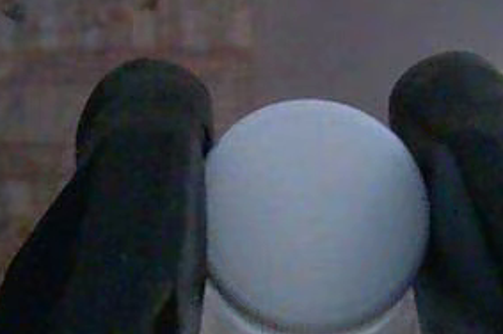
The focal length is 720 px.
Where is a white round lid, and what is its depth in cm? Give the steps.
Position in the image: (315, 190)
Endpoints: (317, 100), (317, 333)
Size in pixels = 333 - 100 = 233 px
Real size ~ 2.7 cm
Distance from the camera = focal length * real size / size in pixels = 720 * 2.7 / 233 = 8.3 cm
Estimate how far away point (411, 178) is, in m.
0.082
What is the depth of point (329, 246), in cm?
7.9
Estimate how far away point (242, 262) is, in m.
0.079
